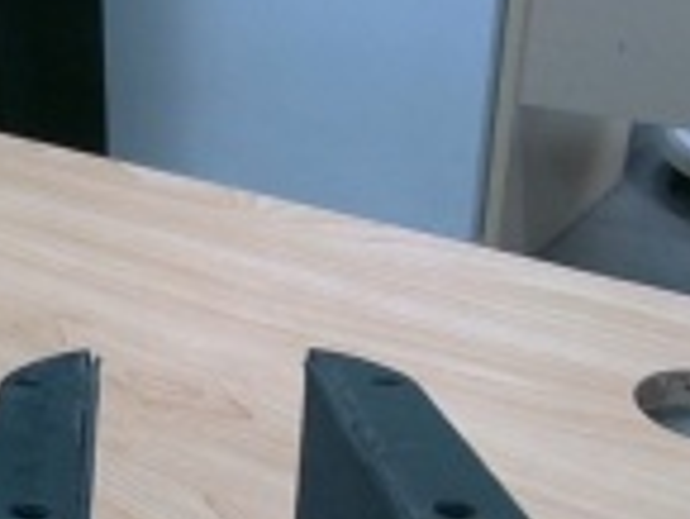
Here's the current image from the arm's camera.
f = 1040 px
Query: Compare the point at (x=249, y=483) with the point at (x=582, y=340): which one is closer to the camera? Answer in a sentence.
Result: When the point at (x=249, y=483) and the point at (x=582, y=340) are compared by distance to the camera, the closer is the point at (x=249, y=483).
Query: Please tell me the depth of the point at (x=178, y=59) as seen from the camera. Answer in a sentence.
Result: The point at (x=178, y=59) lies at roughly 183.7 centimetres from the camera.
Query: How far back from the point at (x=292, y=383) is the point at (x=135, y=230) along the optical axis? Answer in a sentence.
Result: In this image, the point at (x=135, y=230) is behind the point at (x=292, y=383) by roughly 13.2 centimetres.
Query: What depth would a depth sensor at the camera report for the point at (x=387, y=359)? Answer in a sentence.
Result: In camera coordinates, the point at (x=387, y=359) has a depth of 43.6 centimetres.
Query: What's the depth to the point at (x=235, y=435)? Answer in a sentence.
Result: The range from the camera to the point at (x=235, y=435) is 38.2 centimetres.
Query: So how far is the point at (x=387, y=359) from the point at (x=178, y=59)? Answer in a sentence.
Result: A string stretched from the point at (x=387, y=359) to the point at (x=178, y=59) would measure 148.7 centimetres.
